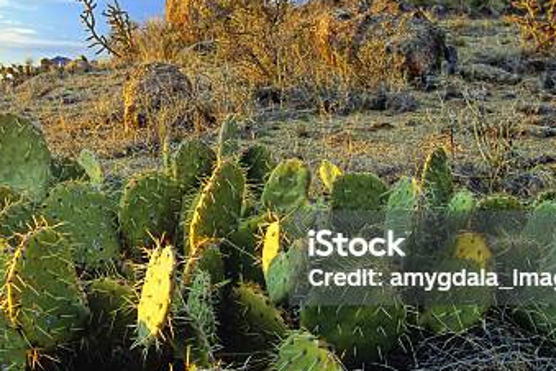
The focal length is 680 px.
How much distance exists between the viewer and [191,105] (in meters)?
7.39

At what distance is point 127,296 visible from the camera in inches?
80.2

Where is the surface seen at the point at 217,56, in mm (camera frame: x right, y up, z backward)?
(-1030, 2184, -11437)

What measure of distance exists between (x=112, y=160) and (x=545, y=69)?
607 cm

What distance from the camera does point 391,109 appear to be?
24.2 ft

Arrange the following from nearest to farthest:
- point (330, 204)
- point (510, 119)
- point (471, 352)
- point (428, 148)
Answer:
point (471, 352)
point (330, 204)
point (428, 148)
point (510, 119)

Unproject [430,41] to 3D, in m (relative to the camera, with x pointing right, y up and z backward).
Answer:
(1.95, 1.86, -9.03)

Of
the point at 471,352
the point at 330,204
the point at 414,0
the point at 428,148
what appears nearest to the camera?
the point at 471,352

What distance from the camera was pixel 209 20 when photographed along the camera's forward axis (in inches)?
501

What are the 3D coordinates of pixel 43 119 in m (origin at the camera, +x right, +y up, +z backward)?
(-3.21, 0.91, -9.04)

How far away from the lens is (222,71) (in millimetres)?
10418

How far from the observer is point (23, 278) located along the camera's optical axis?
1.80 m

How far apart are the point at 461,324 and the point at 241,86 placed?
6.90m

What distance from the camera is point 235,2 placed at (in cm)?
1000

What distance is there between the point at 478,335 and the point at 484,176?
109 inches

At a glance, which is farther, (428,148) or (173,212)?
(428,148)

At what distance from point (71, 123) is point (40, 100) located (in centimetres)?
354

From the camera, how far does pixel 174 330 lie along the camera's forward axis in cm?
188

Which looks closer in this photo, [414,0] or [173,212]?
[173,212]

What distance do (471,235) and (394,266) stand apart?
9.6 inches

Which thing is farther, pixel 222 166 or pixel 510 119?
pixel 510 119

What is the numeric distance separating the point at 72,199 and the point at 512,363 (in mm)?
1516

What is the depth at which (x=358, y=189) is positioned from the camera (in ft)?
8.20
